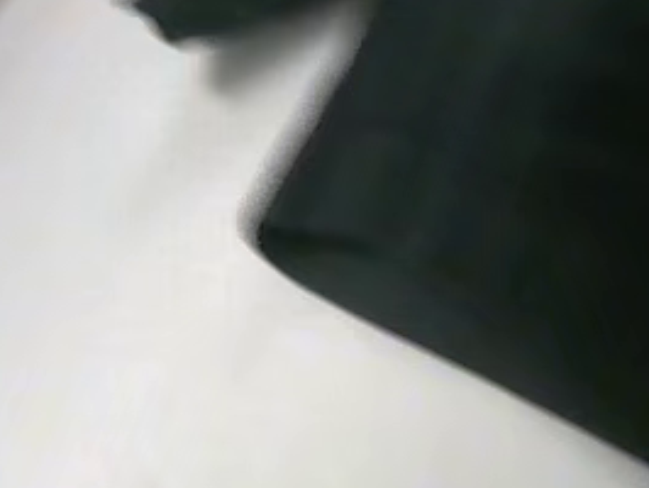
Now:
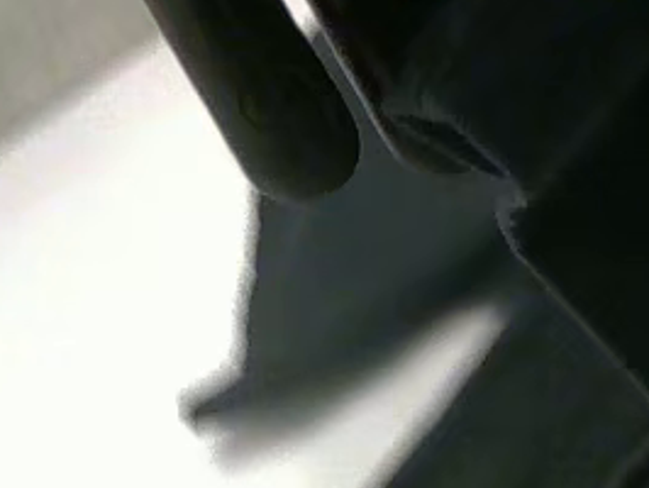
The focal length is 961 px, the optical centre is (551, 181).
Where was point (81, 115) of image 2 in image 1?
[3, 22]
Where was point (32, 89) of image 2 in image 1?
out of view
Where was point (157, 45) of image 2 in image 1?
out of view
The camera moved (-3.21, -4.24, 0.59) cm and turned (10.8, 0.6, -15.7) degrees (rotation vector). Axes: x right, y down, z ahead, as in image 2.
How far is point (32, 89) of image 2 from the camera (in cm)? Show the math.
Match in image 1: out of view, so can't triangulate
Depth by eye ≈ 72.1 cm
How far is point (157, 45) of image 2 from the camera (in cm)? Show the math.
Match in image 1: out of view, so can't triangulate
Depth by eye ≈ 75.3 cm
